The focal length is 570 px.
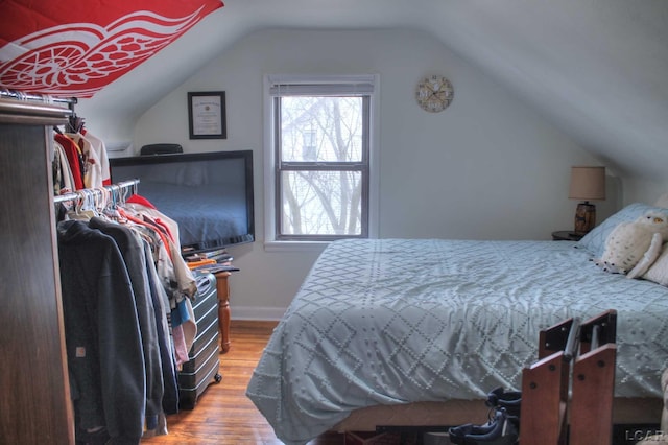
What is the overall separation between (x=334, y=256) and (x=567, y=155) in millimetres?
2025

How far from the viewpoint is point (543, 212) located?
4.19m

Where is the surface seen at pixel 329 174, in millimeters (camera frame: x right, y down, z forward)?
(-36, -365, 4387)

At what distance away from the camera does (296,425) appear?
2148mm

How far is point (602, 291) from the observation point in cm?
248

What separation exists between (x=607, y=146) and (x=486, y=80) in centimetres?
96

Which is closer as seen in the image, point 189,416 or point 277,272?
point 189,416

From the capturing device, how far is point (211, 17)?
3.20 metres

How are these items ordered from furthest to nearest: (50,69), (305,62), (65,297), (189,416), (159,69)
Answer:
(305,62) > (159,69) > (189,416) > (50,69) > (65,297)

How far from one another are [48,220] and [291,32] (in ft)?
11.4

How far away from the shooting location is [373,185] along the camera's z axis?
4262mm

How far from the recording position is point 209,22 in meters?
3.27

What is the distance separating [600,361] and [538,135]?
3.14 meters

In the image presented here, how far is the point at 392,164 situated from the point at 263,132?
99 cm

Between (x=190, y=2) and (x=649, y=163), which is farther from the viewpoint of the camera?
(x=649, y=163)

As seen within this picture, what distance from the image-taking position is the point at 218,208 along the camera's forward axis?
13.0ft

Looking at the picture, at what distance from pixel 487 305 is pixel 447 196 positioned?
6.70 ft

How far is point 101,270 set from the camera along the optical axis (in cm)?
193

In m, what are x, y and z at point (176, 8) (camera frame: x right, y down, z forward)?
(-0.70, -0.95, 2.55)

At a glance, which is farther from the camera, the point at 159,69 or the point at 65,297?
the point at 159,69

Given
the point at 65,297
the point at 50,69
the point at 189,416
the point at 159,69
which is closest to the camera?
the point at 65,297

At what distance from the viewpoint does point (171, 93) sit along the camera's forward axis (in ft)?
13.9

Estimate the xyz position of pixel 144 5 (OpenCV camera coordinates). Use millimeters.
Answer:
(-759, -868, 2287)
